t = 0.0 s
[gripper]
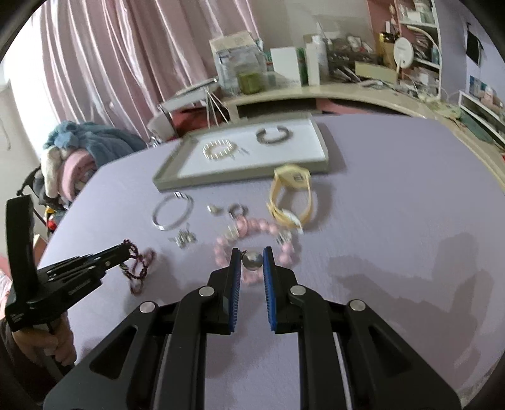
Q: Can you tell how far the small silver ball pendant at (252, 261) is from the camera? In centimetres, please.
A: 12.0
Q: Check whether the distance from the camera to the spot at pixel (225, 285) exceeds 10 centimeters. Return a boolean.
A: false
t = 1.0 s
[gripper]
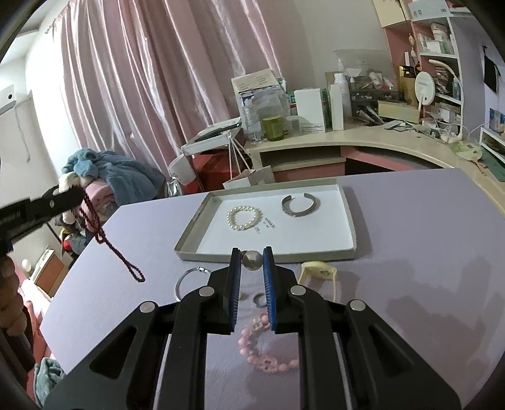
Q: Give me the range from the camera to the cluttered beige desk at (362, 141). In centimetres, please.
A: 60.2
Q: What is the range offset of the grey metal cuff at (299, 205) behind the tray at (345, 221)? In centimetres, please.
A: 6.7
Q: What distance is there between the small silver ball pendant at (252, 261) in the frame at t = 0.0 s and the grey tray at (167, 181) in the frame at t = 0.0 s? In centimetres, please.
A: 25.2
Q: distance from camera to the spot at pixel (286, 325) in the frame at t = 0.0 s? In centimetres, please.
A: 6.5
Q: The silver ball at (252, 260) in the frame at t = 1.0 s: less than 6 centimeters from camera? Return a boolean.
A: false
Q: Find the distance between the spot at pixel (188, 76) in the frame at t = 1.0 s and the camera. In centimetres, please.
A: 88.9
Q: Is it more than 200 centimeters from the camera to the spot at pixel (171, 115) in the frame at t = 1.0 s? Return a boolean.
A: false
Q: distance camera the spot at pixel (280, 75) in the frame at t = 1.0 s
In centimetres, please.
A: 81.0
